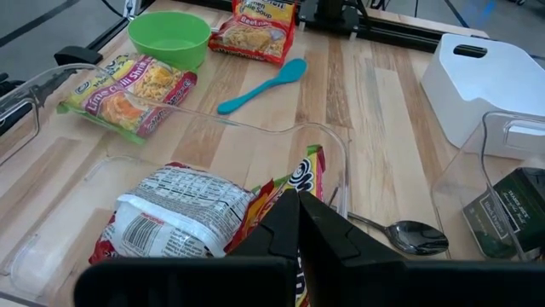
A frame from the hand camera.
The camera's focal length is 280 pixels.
Estimate the red-and-yellow noodle packet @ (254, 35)'s position minus the fingertip point, component-wise along the camera axes x right, y down, z forward, in millimetres.
[-40, -213, 342]

